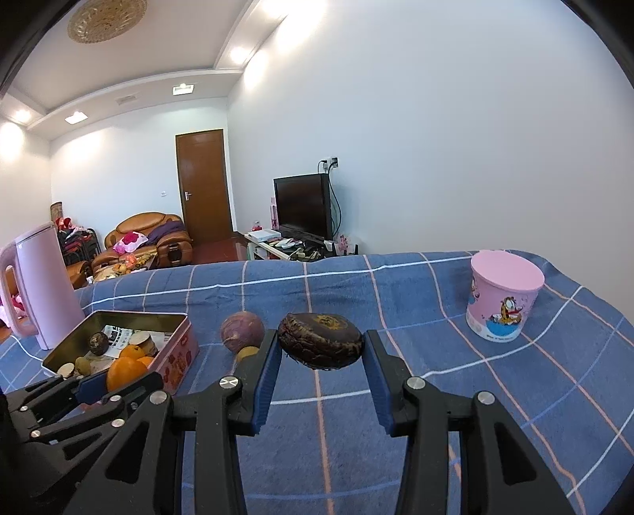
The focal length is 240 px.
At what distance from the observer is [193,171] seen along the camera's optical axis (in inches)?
139.22

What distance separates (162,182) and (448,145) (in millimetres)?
4142

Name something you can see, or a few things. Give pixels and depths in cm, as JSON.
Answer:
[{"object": "television", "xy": [303, 206], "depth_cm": 173.7}, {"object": "dark wrinkled fruit", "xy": [320, 341], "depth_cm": 10.2}]

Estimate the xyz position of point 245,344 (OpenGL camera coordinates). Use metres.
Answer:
(-0.078, -0.074, -0.239)

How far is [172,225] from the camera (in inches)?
118.85

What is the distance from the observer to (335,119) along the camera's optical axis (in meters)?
1.406

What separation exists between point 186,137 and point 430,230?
417.6 cm

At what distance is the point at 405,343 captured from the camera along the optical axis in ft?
0.837

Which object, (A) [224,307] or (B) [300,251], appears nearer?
(A) [224,307]

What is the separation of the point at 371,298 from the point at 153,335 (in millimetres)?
300

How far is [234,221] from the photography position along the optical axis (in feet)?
13.737

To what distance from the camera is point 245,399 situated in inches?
2.79

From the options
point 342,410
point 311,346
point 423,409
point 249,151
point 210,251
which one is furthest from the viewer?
point 210,251

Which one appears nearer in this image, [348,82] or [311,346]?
[311,346]

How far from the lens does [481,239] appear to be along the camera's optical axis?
85.6cm

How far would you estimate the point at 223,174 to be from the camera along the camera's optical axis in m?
3.858

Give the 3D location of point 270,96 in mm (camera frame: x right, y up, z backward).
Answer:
(-534, 1890, -2065)

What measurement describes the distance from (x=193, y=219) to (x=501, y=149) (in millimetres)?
4281
